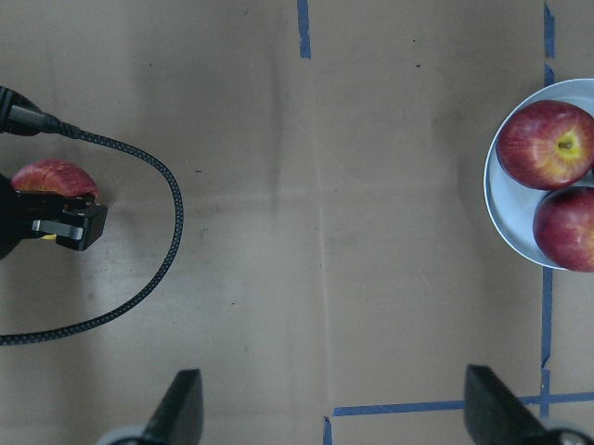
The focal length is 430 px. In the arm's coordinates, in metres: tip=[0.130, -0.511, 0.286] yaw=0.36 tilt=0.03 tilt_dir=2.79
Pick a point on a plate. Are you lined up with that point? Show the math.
Plate: at (512, 203)
Spot straight below the gripper: (317, 258)
Error right in the picture: about 0.196 m
Error up in the picture: about 0.055 m
Picture right, in the arm's axes = (cos(yaw), sin(yaw)) = (cos(0.36), sin(0.36)) = (0.936, 0.352)
Picture up, in the arm's axes = (-sin(yaw), cos(yaw)) = (-0.352, 0.936)
Move = error right * picture right + error up * picture up = 0.196 * (0.936, 0.352) + 0.055 * (-0.352, 0.936) = (0.164, 0.120) m
New position = tip + move = (0.130, -0.511) + (0.164, 0.120) = (0.294, -0.391) m
Length of the move = sqrt(0.164^2 + 0.120^2) = 0.203 m
Lined up (within 0.02 m)? 0.203 >= 0.02, so no
